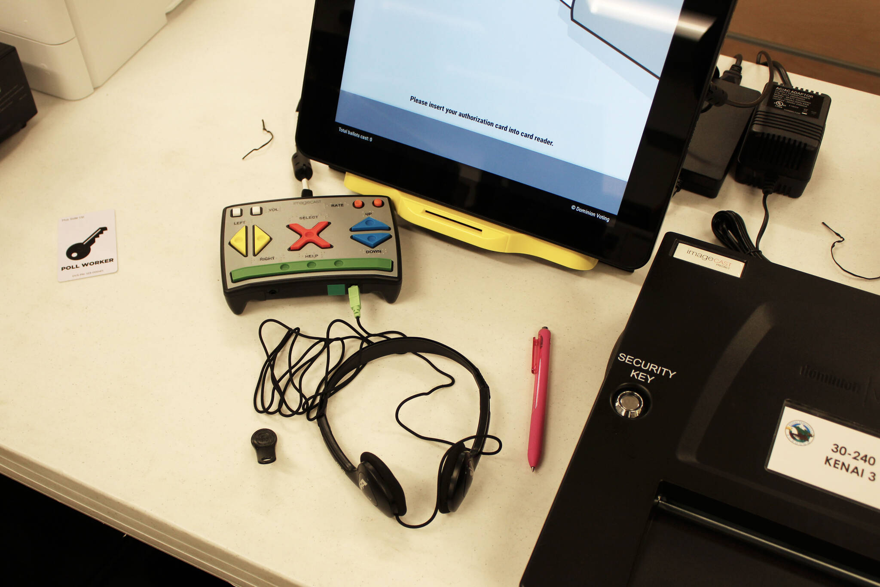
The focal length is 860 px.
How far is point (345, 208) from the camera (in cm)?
86.4
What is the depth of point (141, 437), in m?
0.75
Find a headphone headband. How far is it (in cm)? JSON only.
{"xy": [399, 348], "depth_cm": 80.3}
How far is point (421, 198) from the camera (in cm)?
87.4
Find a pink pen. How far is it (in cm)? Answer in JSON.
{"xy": [539, 395], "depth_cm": 78.0}
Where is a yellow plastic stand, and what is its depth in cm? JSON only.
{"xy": [468, 226], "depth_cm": 86.9}
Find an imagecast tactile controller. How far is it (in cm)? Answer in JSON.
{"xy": [308, 248], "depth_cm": 83.0}
